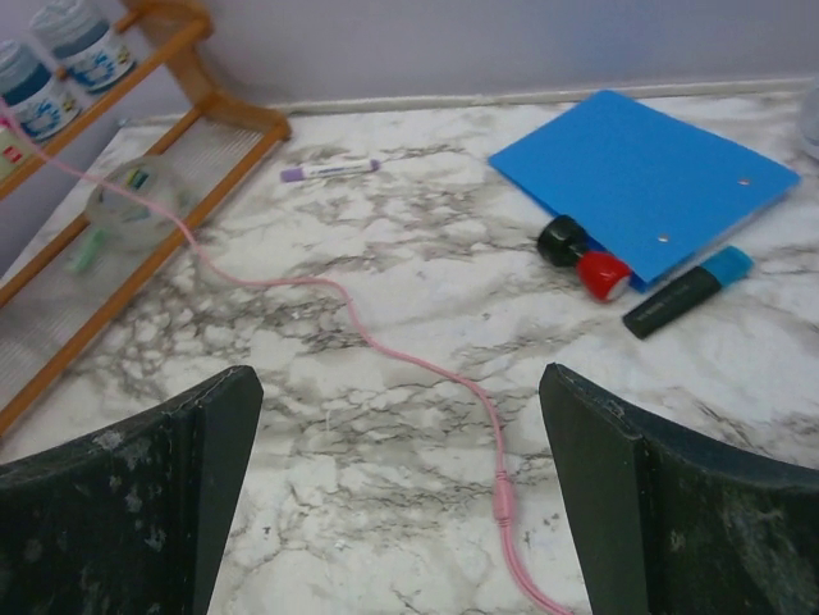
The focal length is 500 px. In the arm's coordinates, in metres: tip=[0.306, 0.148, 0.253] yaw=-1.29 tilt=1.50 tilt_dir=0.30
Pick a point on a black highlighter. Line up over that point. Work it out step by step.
Black highlighter: pixel (685, 288)
Going straight down, the gripper lands at: (497, 542)
Gap right in the picture ~ 0.164 m
Gap up in the picture ~ 0.167 m
Picture right, in the arm's axes = (cos(yaw), sin(yaw)) = (cos(-1.29), sin(-1.29)) = (0.277, -0.961)
Picture up, in the arm's axes = (-sin(yaw), cos(yaw)) = (0.961, 0.277)
Move = gap right * picture right + gap up * picture up = 0.164 * (0.277, -0.961) + 0.167 * (0.961, 0.277) = (0.206, -0.111) m
Goal = tip + move = (0.306, 0.148) + (0.206, -0.111) = (0.512, 0.037) m
Distance to move = sqrt(0.206**2 + (-0.111)**2) = 0.234 m
Lined up before moving (within 0.02 m)? 0.234 >= 0.02, so no
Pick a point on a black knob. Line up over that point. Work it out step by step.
Black knob: pixel (559, 240)
Going straight down, the gripper lands at: (497, 542)
Gap right in the picture ~ 0.079 m
Gap up in the picture ~ 0.219 m
Picture right, in the arm's axes = (cos(yaw), sin(yaw)) = (cos(-1.29), sin(-1.29)) = (0.277, -0.961)
Picture up, in the arm's axes = (-sin(yaw), cos(yaw)) = (0.961, 0.277)
Move = gap right * picture right + gap up * picture up = 0.079 * (0.277, -0.961) + 0.219 * (0.961, 0.277) = (0.232, -0.015) m
Goal = tip + move = (0.306, 0.148) + (0.232, -0.015) = (0.538, 0.133) m
Distance to move = sqrt(0.232**2 + (-0.015)**2) = 0.232 m
Lined up before moving (within 0.02 m)? 0.232 >= 0.02, so no
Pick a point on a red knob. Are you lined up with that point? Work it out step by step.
Red knob: pixel (602, 273)
Going straight down, the gripper lands at: (497, 542)
Gap right in the picture ~ 0.105 m
Gap up in the picture ~ 0.182 m
Picture right, in the arm's axes = (cos(yaw), sin(yaw)) = (cos(-1.29), sin(-1.29)) = (0.277, -0.961)
Picture up, in the arm's axes = (-sin(yaw), cos(yaw)) = (0.961, 0.277)
Move = gap right * picture right + gap up * picture up = 0.105 * (0.277, -0.961) + 0.182 * (0.961, 0.277) = (0.204, -0.050) m
Goal = tip + move = (0.306, 0.148) + (0.204, -0.050) = (0.510, 0.098) m
Distance to move = sqrt(0.204**2 + (-0.050)**2) = 0.210 m
Lined up (within 0.02 m)? 0.210 >= 0.02, so no
